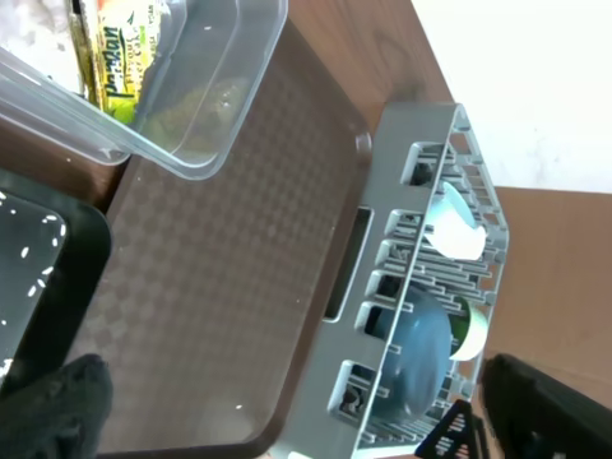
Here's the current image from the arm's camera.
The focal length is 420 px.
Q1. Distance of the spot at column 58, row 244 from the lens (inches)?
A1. Looks like 10 inches.

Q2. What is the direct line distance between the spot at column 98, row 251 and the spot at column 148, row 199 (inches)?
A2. I'd say 3 inches.

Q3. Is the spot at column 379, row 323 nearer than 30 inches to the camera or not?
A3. Yes.

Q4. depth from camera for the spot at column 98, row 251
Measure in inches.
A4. Somewhere near 10 inches.

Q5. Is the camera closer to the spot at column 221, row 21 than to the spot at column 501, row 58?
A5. Yes.

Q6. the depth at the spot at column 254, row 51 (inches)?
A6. It's roughly 10 inches from the lens.

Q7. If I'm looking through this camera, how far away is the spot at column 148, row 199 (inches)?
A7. It's 12 inches away.

